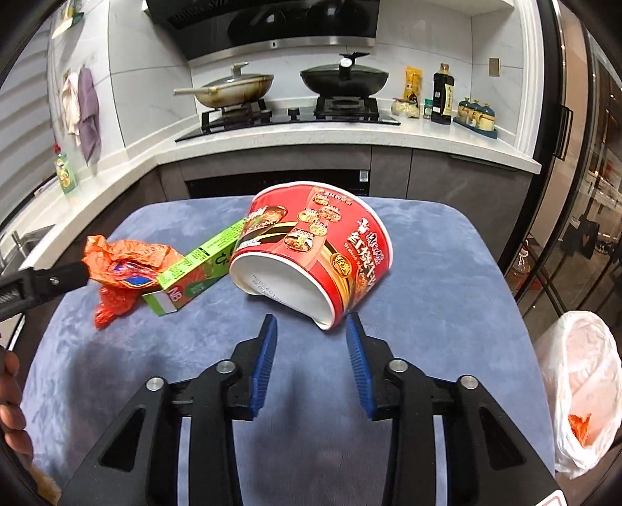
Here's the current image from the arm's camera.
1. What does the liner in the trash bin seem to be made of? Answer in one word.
Plastic
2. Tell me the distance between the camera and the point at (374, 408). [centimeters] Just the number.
6
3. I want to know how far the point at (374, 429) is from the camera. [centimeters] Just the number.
15
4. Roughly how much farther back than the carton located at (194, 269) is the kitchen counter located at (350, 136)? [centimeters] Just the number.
33
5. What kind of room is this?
It is a kitchen with a stove and a curved counter along the wall.
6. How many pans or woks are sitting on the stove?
Two
